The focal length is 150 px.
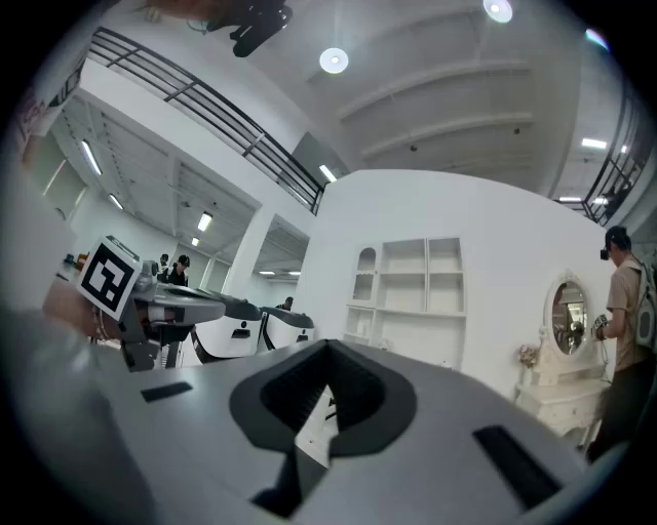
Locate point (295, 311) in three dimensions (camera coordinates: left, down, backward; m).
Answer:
(0.521, 0.722, -2.203)

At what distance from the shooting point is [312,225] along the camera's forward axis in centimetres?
281.2

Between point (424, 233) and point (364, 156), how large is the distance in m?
4.323

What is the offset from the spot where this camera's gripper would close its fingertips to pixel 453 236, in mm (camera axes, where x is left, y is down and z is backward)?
(-1027, -273, -966)

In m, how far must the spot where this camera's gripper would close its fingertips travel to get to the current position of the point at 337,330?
1.707

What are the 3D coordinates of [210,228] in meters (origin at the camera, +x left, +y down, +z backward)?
(3.172, -0.923, -3.457)

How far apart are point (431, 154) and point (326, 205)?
373.9 cm

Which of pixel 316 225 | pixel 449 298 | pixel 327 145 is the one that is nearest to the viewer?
pixel 449 298

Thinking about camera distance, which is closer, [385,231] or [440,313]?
[440,313]

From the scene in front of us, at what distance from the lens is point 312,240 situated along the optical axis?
2638 millimetres

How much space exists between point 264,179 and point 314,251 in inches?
53.37

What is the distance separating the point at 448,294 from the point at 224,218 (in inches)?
157.35

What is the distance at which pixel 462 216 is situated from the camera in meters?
1.264

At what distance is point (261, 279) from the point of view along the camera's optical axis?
21.892ft

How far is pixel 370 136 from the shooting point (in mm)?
3797

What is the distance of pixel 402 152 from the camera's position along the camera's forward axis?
12.754ft

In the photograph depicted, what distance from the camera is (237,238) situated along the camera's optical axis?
12.212 feet

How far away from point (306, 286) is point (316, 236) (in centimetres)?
88.9

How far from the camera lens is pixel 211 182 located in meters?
1.980

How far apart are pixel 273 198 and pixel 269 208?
0.636ft

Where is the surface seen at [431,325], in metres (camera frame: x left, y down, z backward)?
(-0.865, 0.537, -1.125)

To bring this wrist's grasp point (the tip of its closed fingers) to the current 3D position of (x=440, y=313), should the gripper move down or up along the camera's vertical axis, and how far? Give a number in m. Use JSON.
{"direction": "down", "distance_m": 0.309}

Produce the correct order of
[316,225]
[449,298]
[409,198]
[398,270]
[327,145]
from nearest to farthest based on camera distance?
[449,298] < [398,270] < [409,198] < [316,225] < [327,145]

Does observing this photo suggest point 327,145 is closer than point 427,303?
No

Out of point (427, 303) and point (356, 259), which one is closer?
point (427, 303)

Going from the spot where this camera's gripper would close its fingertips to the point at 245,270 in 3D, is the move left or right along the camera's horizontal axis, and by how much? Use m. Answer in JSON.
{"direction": "left", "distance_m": 1.067}

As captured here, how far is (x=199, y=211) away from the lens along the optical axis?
9.221 ft
